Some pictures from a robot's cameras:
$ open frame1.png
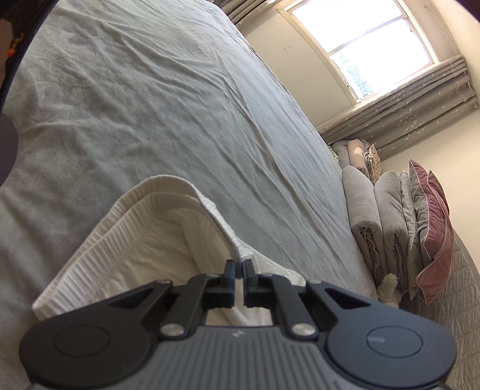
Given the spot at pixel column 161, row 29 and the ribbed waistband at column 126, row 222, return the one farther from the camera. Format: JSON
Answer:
{"answer": "spot at pixel column 161, row 29"}
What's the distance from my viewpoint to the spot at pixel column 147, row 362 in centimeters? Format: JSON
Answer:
{"answer_cm": 4.4}
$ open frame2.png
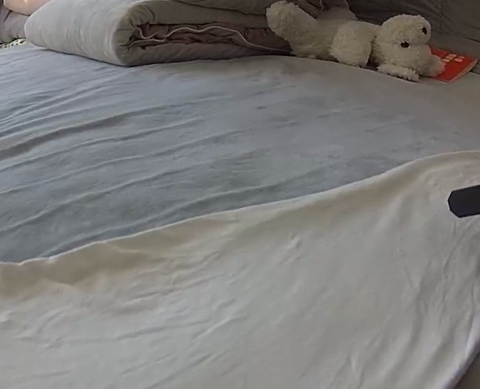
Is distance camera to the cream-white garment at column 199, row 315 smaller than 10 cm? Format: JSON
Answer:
{"answer": false}
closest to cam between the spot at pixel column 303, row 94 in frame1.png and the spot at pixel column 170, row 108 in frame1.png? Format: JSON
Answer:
{"answer": "spot at pixel column 170, row 108 in frame1.png"}
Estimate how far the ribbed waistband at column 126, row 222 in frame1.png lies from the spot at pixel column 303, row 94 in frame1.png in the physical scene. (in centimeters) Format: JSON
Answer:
{"answer_cm": 245.0}
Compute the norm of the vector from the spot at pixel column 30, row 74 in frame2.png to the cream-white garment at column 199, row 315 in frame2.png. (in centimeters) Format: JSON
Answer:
{"answer_cm": 81.0}
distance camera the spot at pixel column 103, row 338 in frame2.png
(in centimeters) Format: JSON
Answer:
{"answer_cm": 19.1}
